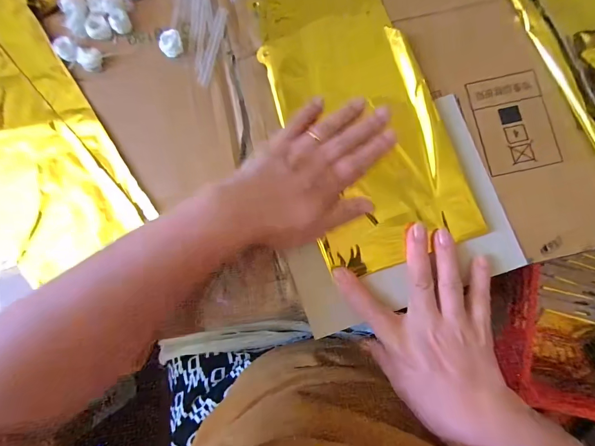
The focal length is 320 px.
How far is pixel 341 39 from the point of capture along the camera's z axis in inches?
12.21

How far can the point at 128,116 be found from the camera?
30.8 centimetres

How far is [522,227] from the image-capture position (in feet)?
1.57

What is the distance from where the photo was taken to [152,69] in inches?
12.45

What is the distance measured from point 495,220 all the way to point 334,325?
0.17m

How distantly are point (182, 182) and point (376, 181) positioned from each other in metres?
0.18

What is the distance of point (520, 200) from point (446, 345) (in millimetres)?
337

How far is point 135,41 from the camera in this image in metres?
0.32

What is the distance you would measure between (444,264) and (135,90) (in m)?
0.33

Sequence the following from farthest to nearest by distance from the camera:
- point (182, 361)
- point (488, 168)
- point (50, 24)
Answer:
1. point (182, 361)
2. point (50, 24)
3. point (488, 168)

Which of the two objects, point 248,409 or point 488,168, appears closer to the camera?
point 488,168

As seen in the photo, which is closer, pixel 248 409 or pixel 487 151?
pixel 487 151

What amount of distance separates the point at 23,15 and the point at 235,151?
27.4 centimetres

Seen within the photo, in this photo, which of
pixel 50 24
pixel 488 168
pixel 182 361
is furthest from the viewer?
pixel 182 361

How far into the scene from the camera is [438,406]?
0.24 m

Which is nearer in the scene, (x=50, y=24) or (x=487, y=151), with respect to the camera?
(x=487, y=151)

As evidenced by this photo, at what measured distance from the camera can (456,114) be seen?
294 mm

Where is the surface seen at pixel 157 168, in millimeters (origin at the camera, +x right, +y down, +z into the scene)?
(-131, -51, 300)

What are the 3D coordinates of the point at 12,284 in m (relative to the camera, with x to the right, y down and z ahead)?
(-0.275, 0.060, 0.312)

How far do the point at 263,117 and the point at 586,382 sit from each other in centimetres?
76.3

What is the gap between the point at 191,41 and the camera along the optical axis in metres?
0.32

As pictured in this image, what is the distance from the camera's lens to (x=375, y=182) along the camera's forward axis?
0.29 metres

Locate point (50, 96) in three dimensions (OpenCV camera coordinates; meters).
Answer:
(-0.240, -0.123, 0.313)
